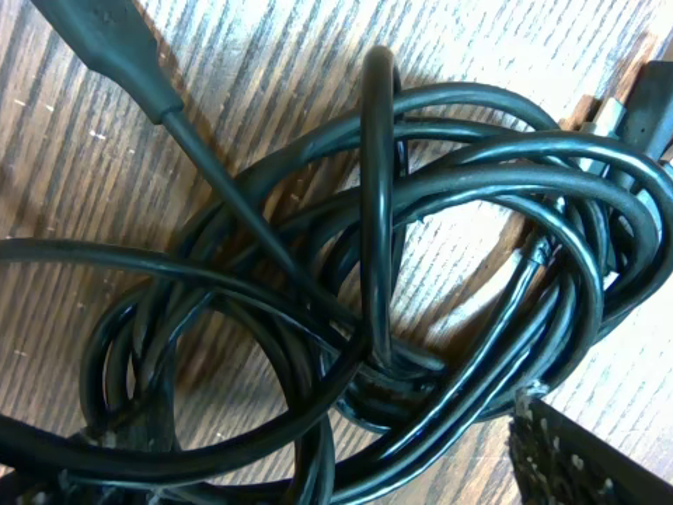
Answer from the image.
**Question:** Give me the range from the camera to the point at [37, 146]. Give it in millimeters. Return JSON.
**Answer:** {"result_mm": 99}

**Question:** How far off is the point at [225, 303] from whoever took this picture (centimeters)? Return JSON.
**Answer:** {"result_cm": 10.0}

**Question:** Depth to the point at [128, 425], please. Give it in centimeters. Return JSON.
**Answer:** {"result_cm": 7.7}

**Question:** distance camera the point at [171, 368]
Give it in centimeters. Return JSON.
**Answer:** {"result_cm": 10.8}

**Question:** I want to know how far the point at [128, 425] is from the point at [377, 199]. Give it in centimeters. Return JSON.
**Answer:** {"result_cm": 5.6}

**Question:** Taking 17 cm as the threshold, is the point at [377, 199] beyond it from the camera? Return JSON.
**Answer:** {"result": false}

